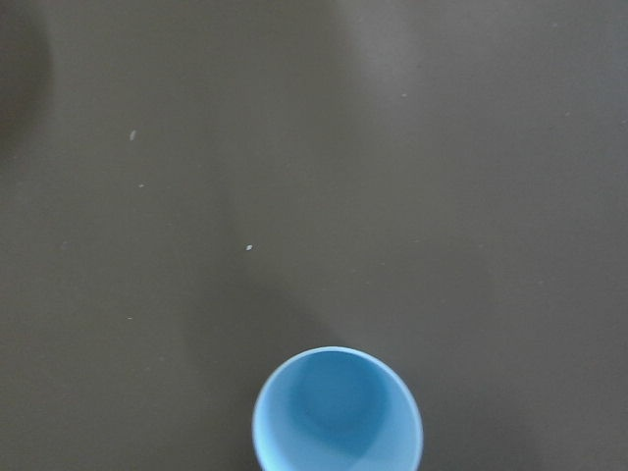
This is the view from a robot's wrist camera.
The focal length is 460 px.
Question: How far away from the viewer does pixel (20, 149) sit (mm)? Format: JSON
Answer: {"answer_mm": 321}

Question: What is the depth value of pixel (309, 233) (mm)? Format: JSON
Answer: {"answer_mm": 305}

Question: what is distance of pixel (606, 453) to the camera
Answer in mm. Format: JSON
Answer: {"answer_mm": 281}

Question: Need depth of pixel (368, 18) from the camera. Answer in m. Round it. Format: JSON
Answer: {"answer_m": 0.32}

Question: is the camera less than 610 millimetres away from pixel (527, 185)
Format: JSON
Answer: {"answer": true}

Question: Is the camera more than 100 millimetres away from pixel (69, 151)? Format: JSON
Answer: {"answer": true}

